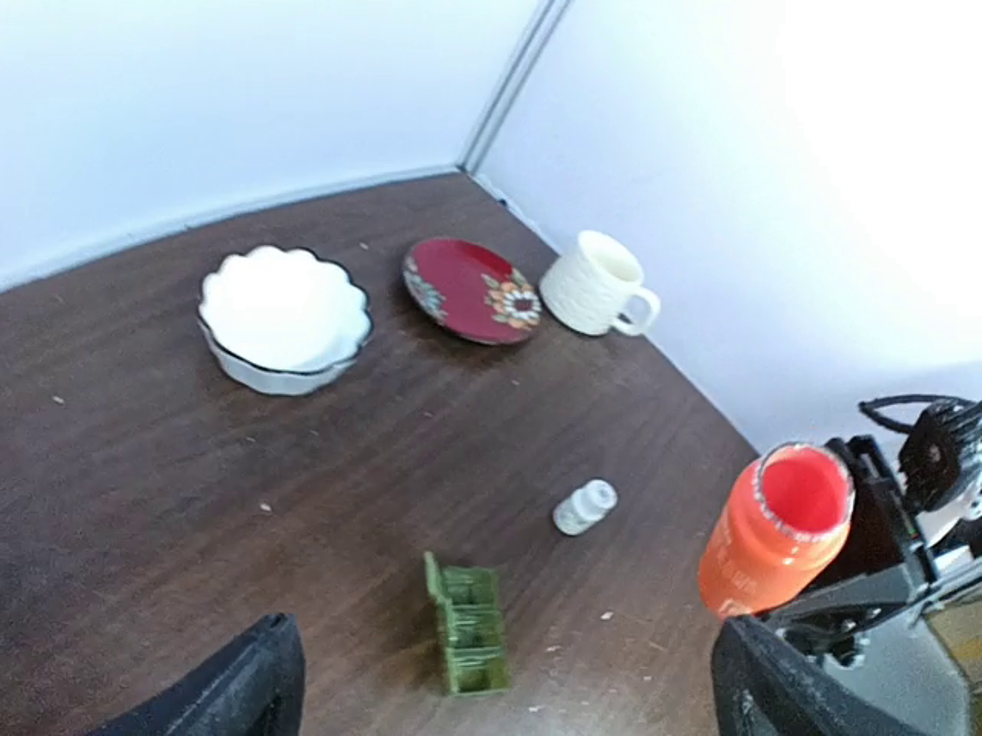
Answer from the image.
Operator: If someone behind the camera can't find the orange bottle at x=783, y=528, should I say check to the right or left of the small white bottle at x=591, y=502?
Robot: right
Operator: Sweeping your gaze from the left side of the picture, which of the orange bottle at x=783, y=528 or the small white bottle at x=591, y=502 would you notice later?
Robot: the orange bottle
